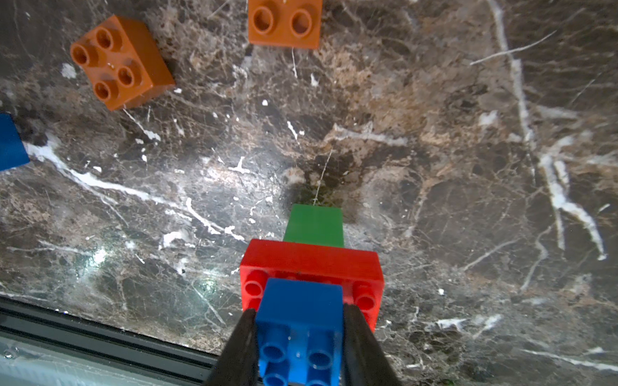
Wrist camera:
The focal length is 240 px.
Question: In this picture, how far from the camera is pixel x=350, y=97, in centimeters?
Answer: It's 12.8 cm away.

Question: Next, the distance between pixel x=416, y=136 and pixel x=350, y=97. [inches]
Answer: 1.7 in or so.

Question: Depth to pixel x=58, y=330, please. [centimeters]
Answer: The depth is 24.0 cm.

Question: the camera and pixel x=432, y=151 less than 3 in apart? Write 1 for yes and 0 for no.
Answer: 0

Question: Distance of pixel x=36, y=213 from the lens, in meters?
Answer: The camera is 0.182 m from pixel x=36, y=213.

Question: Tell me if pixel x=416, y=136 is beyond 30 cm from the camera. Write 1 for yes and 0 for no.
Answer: 0

